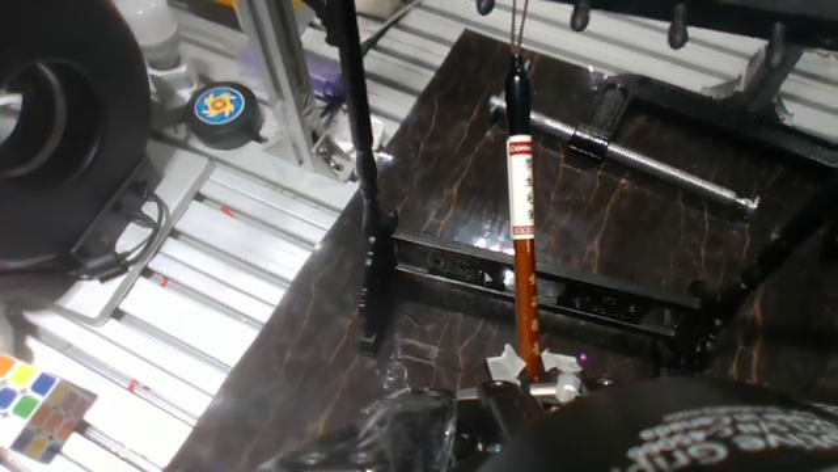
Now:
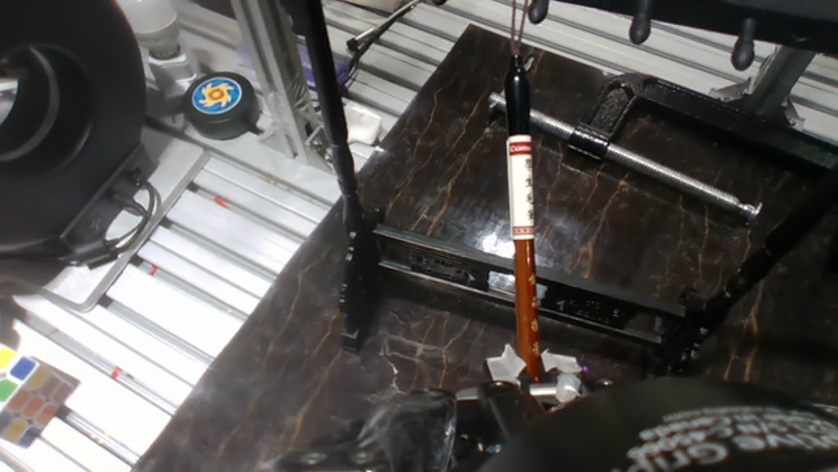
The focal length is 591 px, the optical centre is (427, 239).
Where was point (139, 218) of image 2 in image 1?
[149, 230]
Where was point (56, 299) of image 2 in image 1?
[68, 314]
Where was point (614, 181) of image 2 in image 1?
[615, 180]
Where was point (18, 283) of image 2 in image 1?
[29, 299]
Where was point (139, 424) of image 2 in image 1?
[159, 435]
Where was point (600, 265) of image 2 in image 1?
[606, 262]
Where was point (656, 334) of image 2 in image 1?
[669, 328]
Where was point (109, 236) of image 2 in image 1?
[119, 249]
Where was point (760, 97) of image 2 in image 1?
[750, 94]
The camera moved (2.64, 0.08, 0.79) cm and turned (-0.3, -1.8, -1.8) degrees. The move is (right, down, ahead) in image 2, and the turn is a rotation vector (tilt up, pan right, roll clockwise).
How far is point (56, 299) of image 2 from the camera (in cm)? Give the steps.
Match in image 1: (68, 314)
Lens distortion: small
Corrected for the turn = (68, 314) rotated by (0.3, 1.8, 1.8) degrees = (91, 299)
Parallax in x = 91 − 56 = 35 px
Pixels from centre = 91 − 427 = -336 px
Depth = (focal length × move right − pixels from centre × move ahead) / parallax = (591 × 2.64 − (-336) × 0.79) / 35 = (1560.24 − (-265.44)) / 35 = 1825.68 / 35 = 52.2 cm
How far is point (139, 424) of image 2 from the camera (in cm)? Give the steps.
Match in image 1: (159, 435)
Lens distortion: small
Corrected for the turn = (159, 435) rotated by (0.3, 1.8, 1.8) degrees = (176, 421)
Parallax in x = 176 − 139 = 37 px
Pixels from centre = 176 − 427 = -251 px
Depth = (focal length × move right − pixels from centre × move ahead) / parallax = (591 × 2.64 − (-251) × 0.79) / 37 = (1560.24 − (-198.29)) / 37 = 1758.53 / 37 = 47.5 cm
